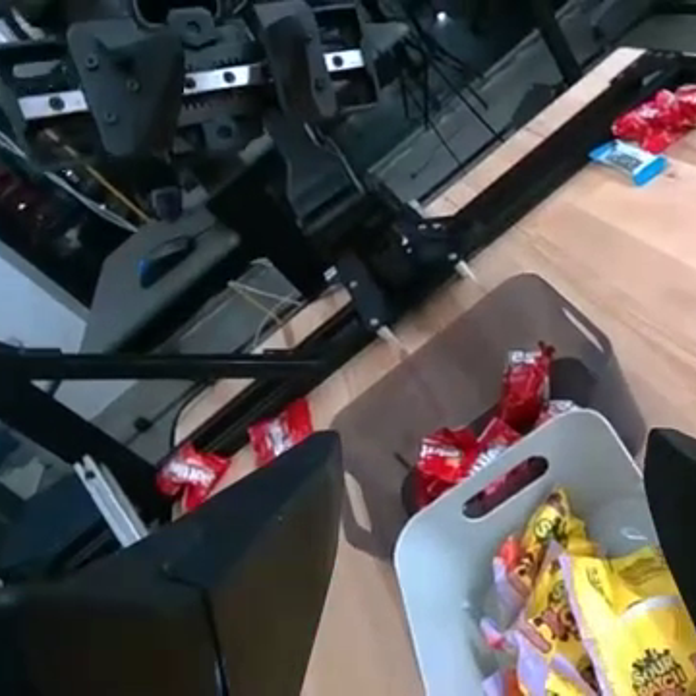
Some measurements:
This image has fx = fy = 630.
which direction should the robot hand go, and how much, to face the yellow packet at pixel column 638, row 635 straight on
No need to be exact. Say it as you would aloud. Right three inches, then down seven inches.
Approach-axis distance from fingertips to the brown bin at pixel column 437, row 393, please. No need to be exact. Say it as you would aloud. Fourteen inches.
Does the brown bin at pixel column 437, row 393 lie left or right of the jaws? Left.
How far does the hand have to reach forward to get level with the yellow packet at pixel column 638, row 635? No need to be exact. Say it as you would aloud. Five inches.
